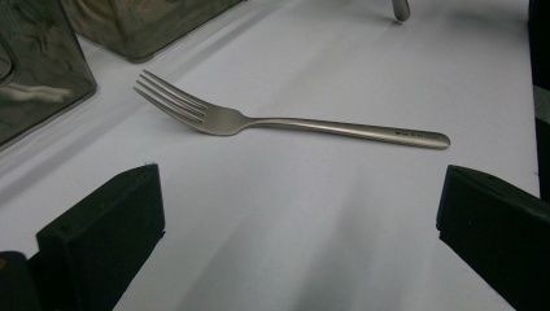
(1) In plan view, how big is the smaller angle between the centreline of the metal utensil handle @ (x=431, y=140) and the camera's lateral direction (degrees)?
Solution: 5
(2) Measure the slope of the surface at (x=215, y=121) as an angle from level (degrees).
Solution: 11
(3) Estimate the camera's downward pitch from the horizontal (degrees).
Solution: 52
